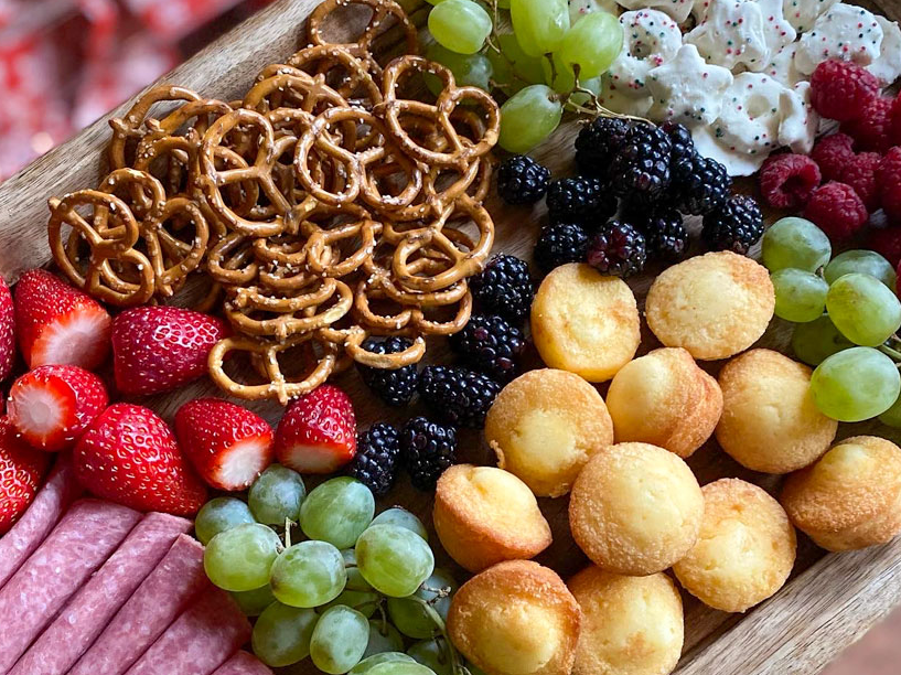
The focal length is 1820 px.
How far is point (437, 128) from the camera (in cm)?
58.1
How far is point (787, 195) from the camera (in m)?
0.595
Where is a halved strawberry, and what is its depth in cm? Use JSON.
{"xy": [55, 404], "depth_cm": 55.2}
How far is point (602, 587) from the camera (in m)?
0.561
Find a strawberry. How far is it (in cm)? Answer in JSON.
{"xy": [137, 462], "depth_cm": 55.2}
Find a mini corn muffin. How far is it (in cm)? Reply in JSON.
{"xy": [625, 631], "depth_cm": 55.3}
